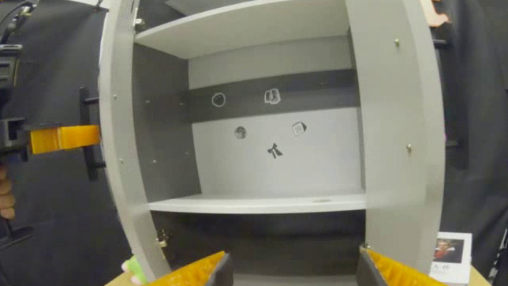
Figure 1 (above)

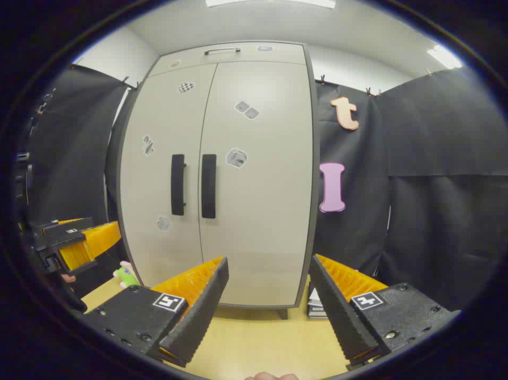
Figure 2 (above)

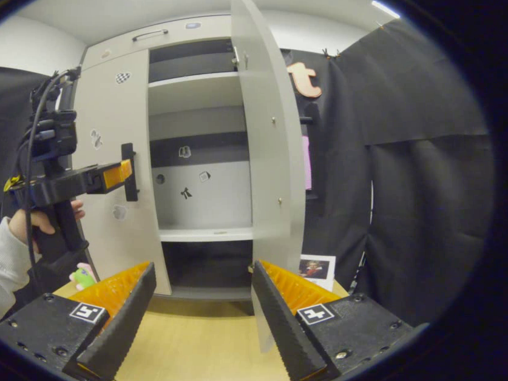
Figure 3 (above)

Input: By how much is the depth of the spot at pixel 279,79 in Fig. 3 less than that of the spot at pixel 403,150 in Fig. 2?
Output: 0.521 m
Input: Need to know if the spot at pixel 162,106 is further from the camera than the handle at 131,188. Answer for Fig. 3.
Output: Yes
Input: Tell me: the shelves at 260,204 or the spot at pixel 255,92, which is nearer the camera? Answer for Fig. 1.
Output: The shelves at 260,204
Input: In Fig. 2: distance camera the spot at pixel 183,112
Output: 0.356 m
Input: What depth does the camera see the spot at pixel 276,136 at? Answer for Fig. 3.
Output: 0.205 m
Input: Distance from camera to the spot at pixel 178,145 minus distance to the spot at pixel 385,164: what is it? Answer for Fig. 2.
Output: -0.465 m
